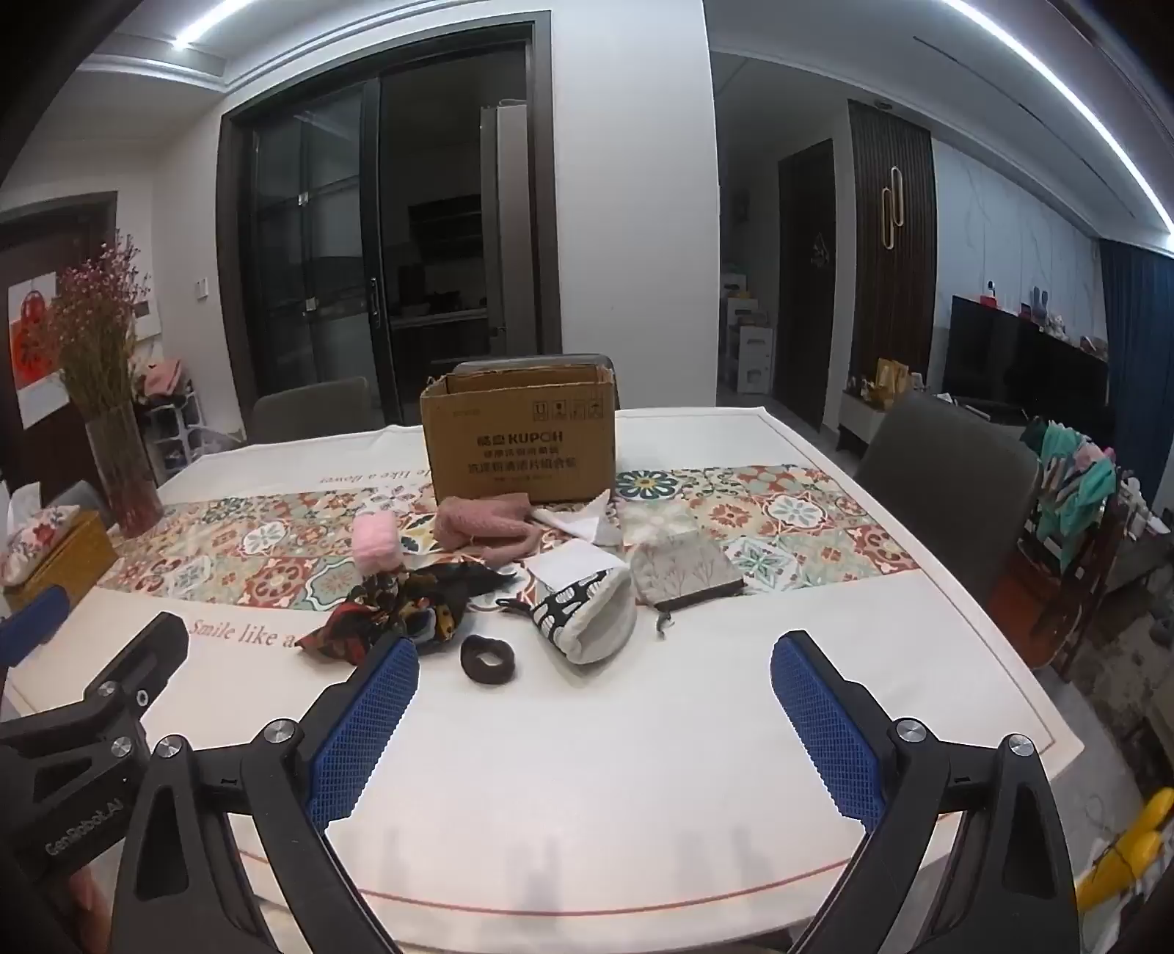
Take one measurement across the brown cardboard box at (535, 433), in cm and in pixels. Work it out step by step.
Physical size ≈ 22.8 cm
Edges: (426, 438), (614, 431)
Size in the image = √((614 - 426)² + (438 - 431)²) = 188 px
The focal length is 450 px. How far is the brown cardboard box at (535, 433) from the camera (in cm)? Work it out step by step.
Distance = focal length × physical size / size in the image = 450 × 22.8 / 188 = 54.6 cm
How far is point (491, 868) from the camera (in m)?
0.197
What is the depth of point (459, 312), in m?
3.234
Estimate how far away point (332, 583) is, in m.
0.435
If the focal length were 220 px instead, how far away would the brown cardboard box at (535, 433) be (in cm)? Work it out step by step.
Distance = focal length × physical size / size in the image = 220 × 22.8 / 188 = 26.7 cm
